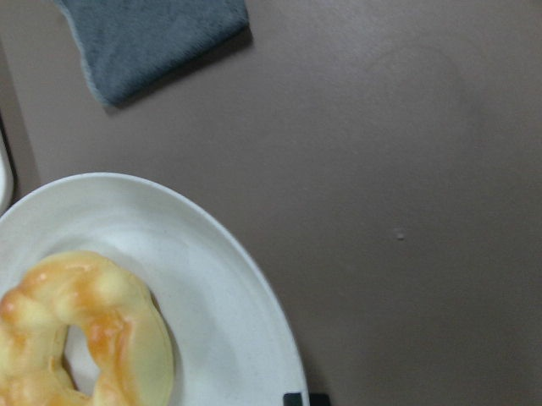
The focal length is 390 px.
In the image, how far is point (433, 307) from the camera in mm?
209

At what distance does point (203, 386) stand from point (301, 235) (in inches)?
3.84

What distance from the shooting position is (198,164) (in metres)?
0.256

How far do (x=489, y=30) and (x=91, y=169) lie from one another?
26.7 centimetres

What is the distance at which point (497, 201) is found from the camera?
20.6 cm

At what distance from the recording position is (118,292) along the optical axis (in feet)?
0.554

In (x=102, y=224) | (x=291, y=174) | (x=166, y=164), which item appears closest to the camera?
(x=102, y=224)

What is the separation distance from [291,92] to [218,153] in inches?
2.36

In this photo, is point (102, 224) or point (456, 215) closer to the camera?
point (102, 224)

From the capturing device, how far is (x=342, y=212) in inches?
8.93

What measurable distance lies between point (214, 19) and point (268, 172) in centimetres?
10.5

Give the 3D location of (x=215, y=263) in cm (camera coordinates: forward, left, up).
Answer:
(16.9, 2.4, -2.7)

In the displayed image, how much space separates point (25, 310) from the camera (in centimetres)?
17.4

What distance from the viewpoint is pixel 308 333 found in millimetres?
225

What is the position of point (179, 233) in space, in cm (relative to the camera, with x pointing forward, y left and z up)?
(17.4, 4.1, -1.4)

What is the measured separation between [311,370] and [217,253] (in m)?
0.102

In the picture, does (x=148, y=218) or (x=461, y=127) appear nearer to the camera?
(x=148, y=218)

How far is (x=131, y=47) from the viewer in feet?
0.875

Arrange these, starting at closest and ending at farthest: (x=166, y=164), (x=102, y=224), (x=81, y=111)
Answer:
(x=102, y=224)
(x=166, y=164)
(x=81, y=111)

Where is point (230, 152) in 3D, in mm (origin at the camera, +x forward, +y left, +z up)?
(250, 26, 31)

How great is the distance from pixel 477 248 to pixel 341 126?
0.327ft

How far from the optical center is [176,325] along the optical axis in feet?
0.588
